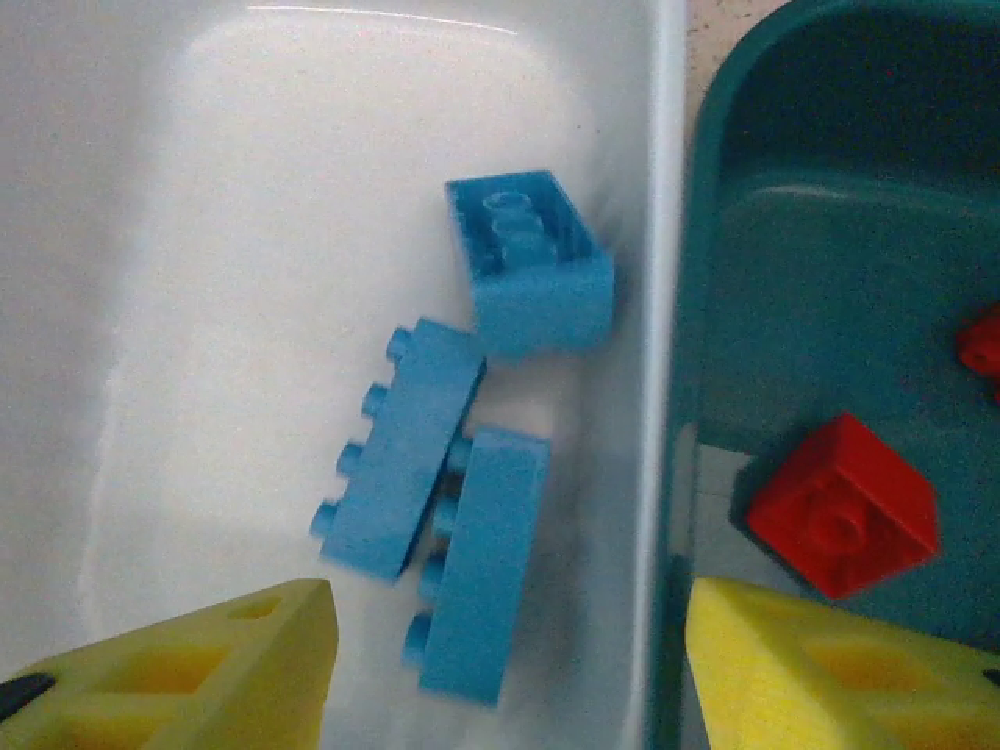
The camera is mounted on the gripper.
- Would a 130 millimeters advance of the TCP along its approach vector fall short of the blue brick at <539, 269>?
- No
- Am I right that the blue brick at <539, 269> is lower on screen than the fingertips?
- No
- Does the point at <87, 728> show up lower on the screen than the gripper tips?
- Yes
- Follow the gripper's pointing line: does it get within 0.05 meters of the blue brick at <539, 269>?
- Yes
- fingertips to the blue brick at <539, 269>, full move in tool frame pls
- Right 7 millimeters / up 33 millimeters / forward 68 millimeters
